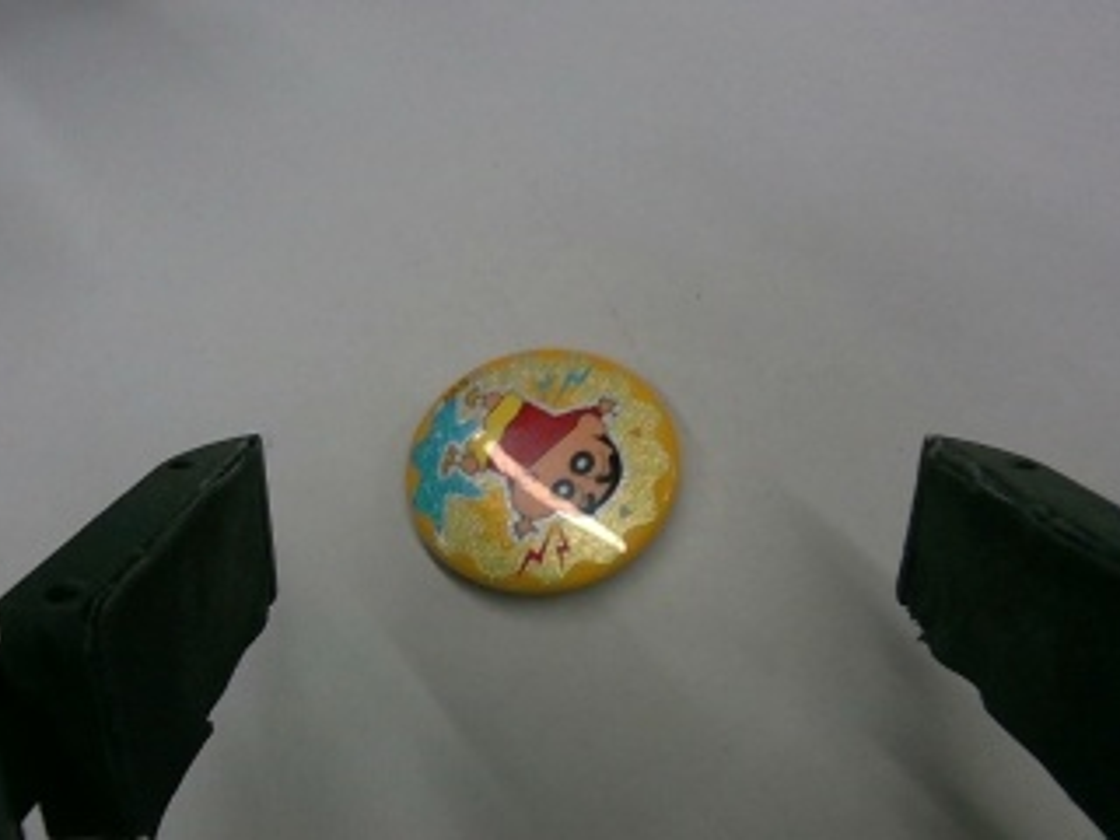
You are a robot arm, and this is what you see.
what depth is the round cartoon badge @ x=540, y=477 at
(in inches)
4.6

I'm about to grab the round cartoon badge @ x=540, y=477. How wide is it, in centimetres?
4.2

